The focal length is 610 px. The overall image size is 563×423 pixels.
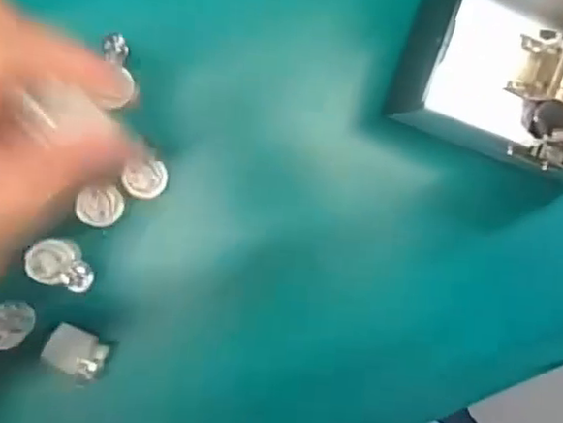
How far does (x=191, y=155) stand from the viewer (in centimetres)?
36.9

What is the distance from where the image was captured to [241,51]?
0.359 m

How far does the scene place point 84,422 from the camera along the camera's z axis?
367 millimetres

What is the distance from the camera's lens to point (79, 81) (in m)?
0.208

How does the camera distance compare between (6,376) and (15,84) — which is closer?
(15,84)

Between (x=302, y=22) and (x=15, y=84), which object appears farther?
(x=302, y=22)

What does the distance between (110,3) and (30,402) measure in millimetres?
216

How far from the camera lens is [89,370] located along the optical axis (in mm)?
312

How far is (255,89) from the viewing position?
0.369 metres

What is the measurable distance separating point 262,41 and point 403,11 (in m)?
0.086

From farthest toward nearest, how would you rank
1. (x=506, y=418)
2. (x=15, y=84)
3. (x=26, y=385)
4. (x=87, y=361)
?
(x=506, y=418), (x=26, y=385), (x=87, y=361), (x=15, y=84)

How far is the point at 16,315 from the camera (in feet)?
1.006

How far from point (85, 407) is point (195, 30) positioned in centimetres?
22.5

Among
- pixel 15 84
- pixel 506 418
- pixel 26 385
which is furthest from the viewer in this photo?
pixel 506 418

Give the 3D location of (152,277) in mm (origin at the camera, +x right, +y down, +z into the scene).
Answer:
(-76, 40, 378)

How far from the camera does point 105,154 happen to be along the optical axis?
222 millimetres

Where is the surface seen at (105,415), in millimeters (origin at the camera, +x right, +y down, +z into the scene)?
(-103, 121, 374)

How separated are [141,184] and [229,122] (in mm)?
86

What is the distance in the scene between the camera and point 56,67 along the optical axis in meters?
0.200

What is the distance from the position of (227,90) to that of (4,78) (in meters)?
0.190

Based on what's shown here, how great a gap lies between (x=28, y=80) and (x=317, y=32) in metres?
0.207

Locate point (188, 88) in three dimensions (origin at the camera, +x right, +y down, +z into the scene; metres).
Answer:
(-0.051, -0.070, 0.355)

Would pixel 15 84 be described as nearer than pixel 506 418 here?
Yes
